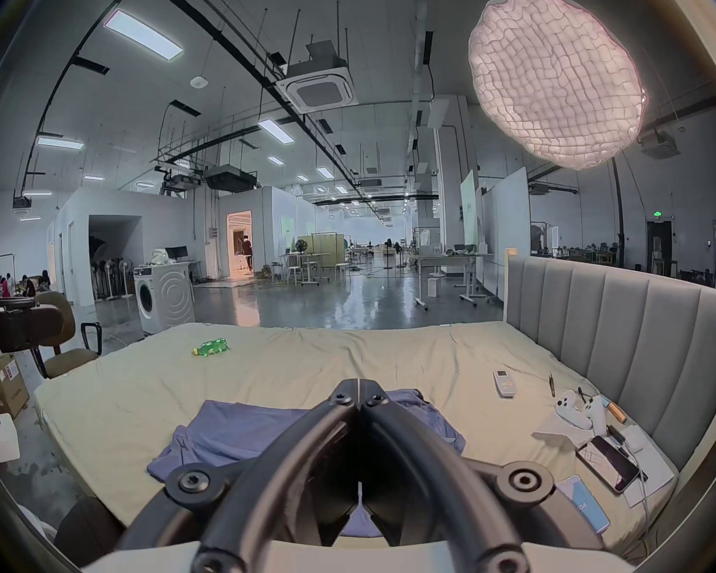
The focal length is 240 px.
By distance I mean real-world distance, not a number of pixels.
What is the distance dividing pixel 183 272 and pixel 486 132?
8210mm

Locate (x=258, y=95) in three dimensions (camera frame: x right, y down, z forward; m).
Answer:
(-2.403, -4.535, 4.202)

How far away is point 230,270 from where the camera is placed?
7.213 meters

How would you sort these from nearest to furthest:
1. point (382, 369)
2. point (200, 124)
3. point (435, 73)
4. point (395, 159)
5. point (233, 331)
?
point (382, 369)
point (233, 331)
point (435, 73)
point (200, 124)
point (395, 159)

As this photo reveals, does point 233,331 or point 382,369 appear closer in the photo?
point 382,369

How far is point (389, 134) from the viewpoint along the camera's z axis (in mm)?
6847

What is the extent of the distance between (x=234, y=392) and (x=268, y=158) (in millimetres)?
8046

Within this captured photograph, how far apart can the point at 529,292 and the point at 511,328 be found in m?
0.231

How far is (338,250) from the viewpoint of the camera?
6.899 m

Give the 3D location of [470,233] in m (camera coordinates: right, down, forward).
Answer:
(2.025, -0.954, 3.972)

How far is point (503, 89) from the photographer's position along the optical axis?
0.728 meters

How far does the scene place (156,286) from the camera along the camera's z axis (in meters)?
2.120

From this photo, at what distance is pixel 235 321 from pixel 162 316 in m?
1.107

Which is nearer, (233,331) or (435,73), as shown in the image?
(233,331)

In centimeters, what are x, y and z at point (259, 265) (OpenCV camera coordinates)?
(-309.0, -65.3, 715.1)

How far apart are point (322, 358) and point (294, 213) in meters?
7.331

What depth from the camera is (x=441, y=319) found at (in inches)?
110.91

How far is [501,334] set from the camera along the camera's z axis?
0.960 meters

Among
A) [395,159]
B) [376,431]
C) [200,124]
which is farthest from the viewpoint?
[395,159]

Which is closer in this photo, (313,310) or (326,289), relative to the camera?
(313,310)

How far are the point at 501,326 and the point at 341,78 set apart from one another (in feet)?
11.476

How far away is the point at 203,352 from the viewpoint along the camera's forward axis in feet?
2.942

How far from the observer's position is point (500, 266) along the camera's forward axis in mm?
3198
